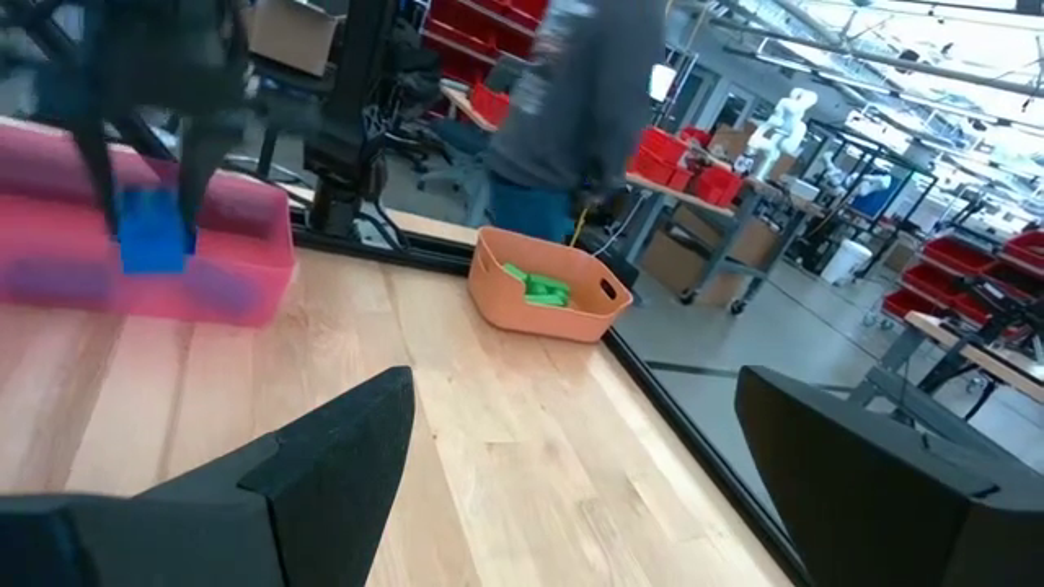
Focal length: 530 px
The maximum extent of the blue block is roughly 54 mm.
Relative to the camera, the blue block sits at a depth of 331 mm.
